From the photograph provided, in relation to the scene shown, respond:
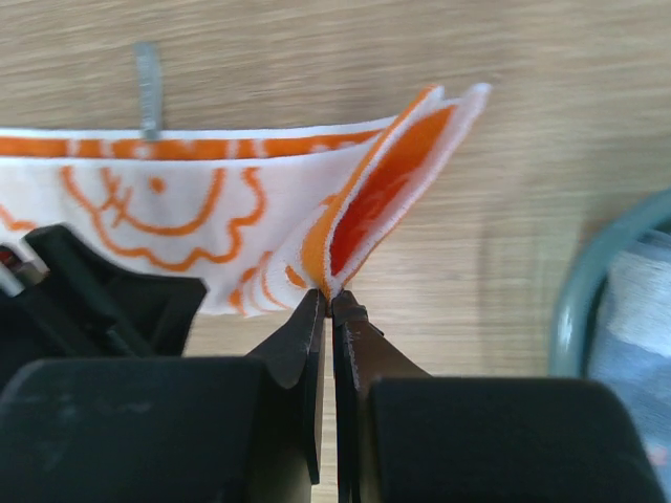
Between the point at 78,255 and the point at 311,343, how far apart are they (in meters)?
0.14

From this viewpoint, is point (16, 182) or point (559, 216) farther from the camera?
point (16, 182)

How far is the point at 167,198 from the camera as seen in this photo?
0.30 meters

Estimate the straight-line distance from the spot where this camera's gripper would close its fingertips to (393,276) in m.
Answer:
0.14

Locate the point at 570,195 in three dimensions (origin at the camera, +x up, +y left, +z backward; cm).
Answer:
(3.4, -14.3, -25.0)

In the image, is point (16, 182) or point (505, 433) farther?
point (16, 182)

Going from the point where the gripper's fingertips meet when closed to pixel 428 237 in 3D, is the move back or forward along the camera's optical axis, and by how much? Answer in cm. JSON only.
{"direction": "forward", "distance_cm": 12.3}

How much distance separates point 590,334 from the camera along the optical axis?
0.839ft

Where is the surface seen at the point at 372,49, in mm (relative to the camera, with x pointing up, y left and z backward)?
(123, -22, -248)

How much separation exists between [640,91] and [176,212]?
303 millimetres

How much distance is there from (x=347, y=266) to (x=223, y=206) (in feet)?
0.56

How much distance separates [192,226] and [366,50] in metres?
0.17

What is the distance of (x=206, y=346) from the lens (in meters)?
0.33

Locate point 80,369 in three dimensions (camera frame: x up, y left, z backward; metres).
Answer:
(-0.010, 0.022, -0.035)

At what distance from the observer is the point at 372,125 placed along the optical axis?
0.26m

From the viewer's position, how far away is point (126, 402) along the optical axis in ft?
0.11

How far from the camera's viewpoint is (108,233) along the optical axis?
31.3cm

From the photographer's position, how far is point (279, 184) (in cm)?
28.0

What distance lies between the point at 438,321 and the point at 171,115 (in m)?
0.23

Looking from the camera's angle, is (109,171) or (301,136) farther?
(109,171)

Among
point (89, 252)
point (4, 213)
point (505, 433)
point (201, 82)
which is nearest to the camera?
point (505, 433)

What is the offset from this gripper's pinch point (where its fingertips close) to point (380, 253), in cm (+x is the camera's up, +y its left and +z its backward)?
(1.7, -3.2, -13.2)

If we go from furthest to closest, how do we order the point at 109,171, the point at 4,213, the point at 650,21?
the point at 4,213 → the point at 109,171 → the point at 650,21

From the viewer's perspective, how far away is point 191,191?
11.52 inches

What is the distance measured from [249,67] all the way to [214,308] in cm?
17.4

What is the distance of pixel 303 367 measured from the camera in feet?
0.27

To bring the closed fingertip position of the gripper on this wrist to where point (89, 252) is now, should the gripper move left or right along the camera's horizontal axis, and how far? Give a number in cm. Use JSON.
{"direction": "left", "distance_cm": 11.1}
